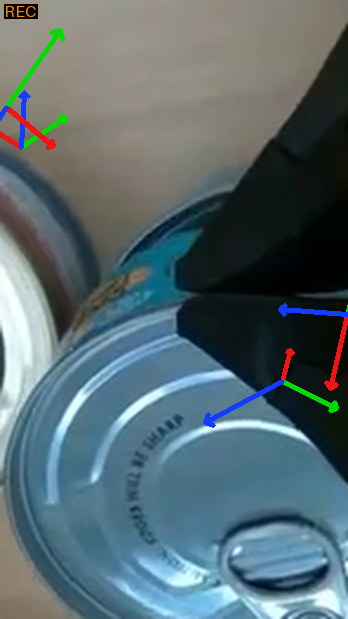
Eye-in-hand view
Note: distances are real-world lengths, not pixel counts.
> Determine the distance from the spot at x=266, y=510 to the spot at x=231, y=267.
Close to 51 millimeters.
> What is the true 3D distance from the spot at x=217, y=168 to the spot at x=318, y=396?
roughly 116 millimeters
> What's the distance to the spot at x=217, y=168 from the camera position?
Looks like 177 millimeters.
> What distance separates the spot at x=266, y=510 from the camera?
123 millimeters from the camera.
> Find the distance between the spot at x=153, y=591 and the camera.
Looks like 132 millimeters.
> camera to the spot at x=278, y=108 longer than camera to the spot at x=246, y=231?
yep
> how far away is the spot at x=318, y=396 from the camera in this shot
Somewhere near 67 millimeters.
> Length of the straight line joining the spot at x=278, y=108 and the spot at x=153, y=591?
Just about 103 millimeters.
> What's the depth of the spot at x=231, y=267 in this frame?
About 89 millimeters from the camera.
